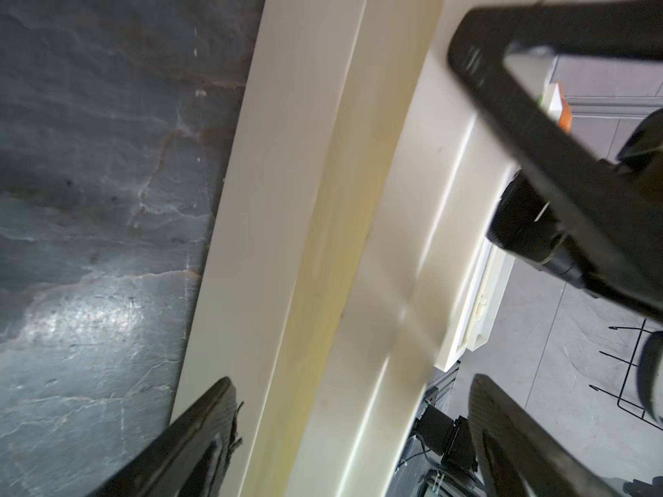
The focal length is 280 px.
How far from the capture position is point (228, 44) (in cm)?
12.6

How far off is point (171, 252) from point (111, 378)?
0.057 metres

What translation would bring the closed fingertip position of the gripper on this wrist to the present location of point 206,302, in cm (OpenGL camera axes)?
(-6.8, 2.2, -4.6)

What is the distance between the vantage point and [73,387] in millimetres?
124

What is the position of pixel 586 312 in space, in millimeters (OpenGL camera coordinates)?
(625, -148, -636)

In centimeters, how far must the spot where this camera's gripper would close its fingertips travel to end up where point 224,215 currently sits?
9.3

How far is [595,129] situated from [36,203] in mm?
1026

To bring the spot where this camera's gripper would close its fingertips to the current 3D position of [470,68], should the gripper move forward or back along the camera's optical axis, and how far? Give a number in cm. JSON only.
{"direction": "back", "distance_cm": 2.8}

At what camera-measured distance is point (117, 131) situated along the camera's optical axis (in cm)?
10.9

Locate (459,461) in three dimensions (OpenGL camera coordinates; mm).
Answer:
(219, -337, -466)

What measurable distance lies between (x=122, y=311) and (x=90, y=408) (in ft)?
0.135

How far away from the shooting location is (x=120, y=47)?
0.336 feet

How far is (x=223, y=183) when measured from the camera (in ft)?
0.467

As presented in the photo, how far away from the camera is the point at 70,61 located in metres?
0.096

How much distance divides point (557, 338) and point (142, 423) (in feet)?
2.778

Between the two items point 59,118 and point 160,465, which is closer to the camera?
point 160,465

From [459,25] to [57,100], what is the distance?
0.414 ft

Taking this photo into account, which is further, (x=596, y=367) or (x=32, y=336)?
(x=596, y=367)

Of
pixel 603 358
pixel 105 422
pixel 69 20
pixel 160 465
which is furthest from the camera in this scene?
pixel 603 358

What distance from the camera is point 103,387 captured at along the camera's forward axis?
132mm

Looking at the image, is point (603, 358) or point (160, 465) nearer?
point (160, 465)

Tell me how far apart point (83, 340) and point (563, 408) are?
0.894 metres

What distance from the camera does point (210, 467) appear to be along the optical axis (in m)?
0.086

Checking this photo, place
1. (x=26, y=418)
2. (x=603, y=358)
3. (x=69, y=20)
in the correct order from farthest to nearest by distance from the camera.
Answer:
(x=603, y=358)
(x=26, y=418)
(x=69, y=20)

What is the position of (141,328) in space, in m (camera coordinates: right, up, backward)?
(-0.086, -0.034, -0.136)

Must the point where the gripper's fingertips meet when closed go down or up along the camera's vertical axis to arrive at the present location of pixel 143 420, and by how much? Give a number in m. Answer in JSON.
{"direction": "down", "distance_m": 0.033}

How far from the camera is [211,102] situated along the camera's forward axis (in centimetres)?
12.8
